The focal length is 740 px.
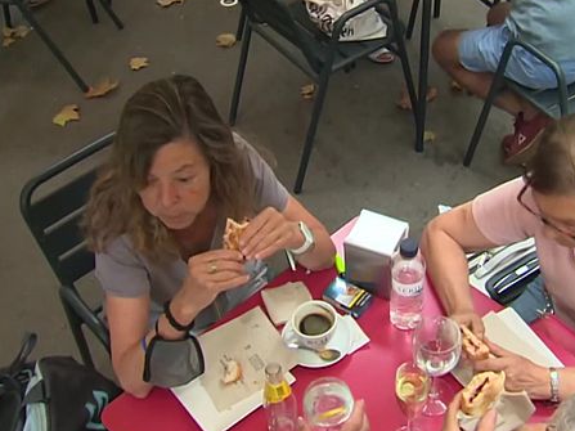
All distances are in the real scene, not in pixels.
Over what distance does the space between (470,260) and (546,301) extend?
292 mm

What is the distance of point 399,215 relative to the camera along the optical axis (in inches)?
133

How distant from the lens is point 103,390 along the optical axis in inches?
82.7

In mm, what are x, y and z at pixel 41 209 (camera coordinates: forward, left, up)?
(2153, 694, 18)

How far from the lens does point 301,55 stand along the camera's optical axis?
12.5ft

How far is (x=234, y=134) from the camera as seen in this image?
1981mm

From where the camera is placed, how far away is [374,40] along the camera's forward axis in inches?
128

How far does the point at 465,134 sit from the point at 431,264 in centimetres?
195

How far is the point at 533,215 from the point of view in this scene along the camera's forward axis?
71.3 inches

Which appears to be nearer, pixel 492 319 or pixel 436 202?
pixel 492 319

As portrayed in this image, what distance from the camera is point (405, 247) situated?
1689 mm

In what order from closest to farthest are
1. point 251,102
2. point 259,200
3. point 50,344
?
point 259,200 < point 50,344 < point 251,102

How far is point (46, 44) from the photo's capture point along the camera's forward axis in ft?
13.5

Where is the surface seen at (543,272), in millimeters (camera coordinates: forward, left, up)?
(1914, -680, -150)

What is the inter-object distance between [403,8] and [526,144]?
1415mm

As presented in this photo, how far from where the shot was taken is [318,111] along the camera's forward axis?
10.8 feet

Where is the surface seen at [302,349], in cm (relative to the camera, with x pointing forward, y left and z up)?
(172, -4, -31)

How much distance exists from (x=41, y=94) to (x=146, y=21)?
833mm

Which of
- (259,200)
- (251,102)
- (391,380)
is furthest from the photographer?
(251,102)

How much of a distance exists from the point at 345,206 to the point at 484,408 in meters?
2.06

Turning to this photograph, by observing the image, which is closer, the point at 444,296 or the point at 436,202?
the point at 444,296

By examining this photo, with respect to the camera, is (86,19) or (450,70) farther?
(86,19)

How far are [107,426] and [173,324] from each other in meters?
0.27
